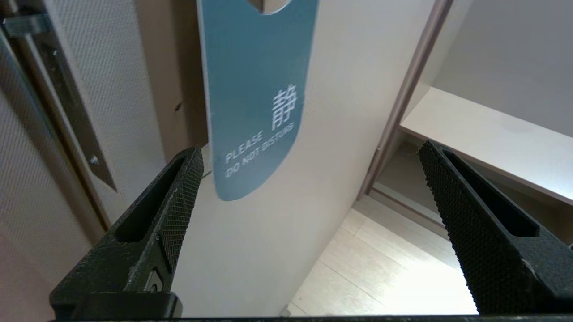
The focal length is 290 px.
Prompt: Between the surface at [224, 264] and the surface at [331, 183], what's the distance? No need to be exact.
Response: about 375 millimeters

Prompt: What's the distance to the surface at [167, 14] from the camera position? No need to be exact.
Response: about 146 millimeters

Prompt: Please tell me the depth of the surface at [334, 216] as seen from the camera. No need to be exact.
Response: about 954 millimeters

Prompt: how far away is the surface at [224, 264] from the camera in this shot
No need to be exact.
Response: about 388 millimeters

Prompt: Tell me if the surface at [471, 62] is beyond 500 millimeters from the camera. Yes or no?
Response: yes

